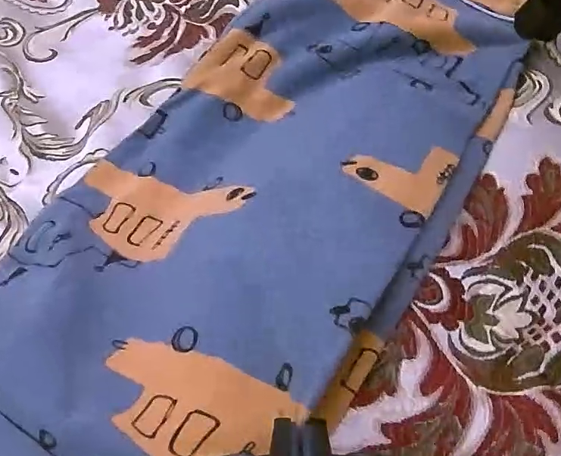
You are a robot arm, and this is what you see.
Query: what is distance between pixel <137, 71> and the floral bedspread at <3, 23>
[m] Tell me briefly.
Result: Straight-line distance, pixel <137, 71> to the floral bedspread at <3, 23>: 0.168 m.
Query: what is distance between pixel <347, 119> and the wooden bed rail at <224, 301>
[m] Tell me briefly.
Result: I can't see the wooden bed rail here.
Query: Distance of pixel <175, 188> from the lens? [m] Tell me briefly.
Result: The z-distance from the camera to pixel <175, 188> is 0.254 m.
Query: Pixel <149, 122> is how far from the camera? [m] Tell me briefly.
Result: The camera sees pixel <149, 122> at a depth of 0.281 m.
